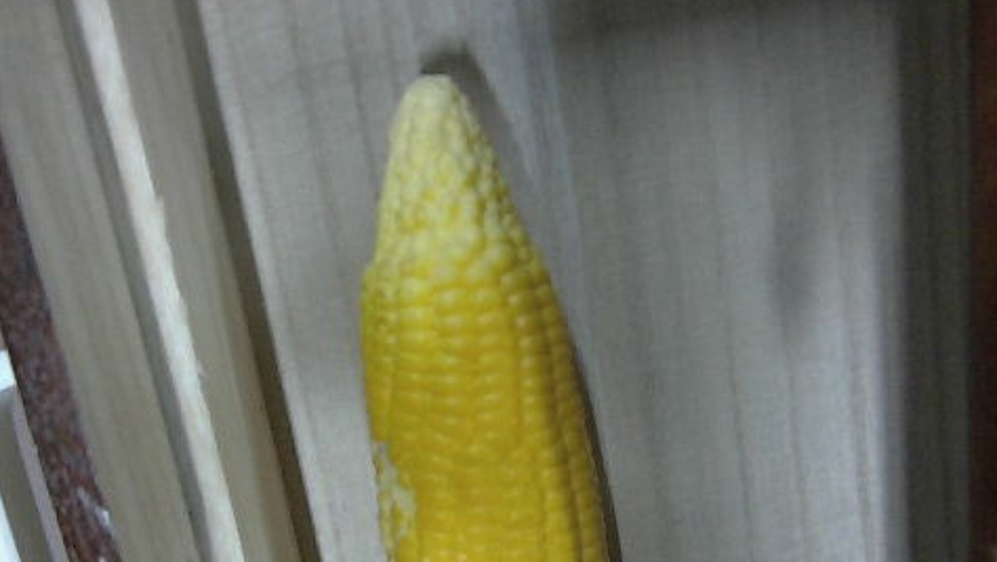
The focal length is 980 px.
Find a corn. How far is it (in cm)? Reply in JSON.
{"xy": [499, 535], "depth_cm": 18.5}
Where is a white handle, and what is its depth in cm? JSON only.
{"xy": [7, 556], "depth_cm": 19.8}
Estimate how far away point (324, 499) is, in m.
0.23
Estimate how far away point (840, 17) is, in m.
0.21
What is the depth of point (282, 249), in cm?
21.9
